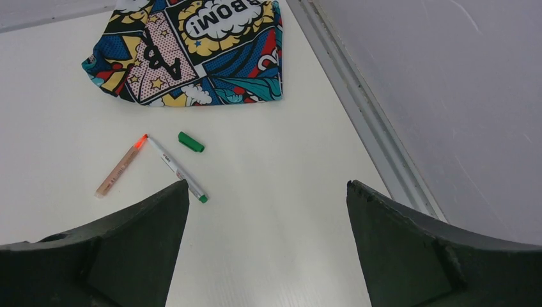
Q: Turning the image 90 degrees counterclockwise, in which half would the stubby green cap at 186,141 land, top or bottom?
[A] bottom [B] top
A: [A] bottom
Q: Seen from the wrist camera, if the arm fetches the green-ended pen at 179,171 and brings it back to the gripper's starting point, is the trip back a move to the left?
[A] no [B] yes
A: [A] no
